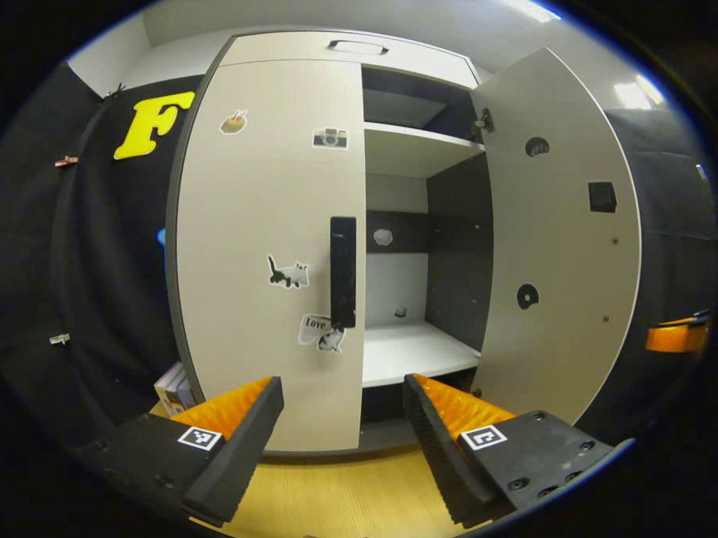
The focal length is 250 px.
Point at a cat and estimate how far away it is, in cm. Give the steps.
Position in the image: (293, 275)
Opposite edges: (270, 269), (308, 278)
Span in pixels = √((308 - 270)² + (278 - 269)²) = 39 px
Actual span ≈ 5.0 cm
Depth = focal length · actual span / span in pixels = 250 · 5.0 / 39 = 32.1 cm
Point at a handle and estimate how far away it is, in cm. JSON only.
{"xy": [341, 224], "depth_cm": 28.0}
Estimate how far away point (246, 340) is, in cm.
31.0
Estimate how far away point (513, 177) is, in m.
0.313
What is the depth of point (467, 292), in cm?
48.0
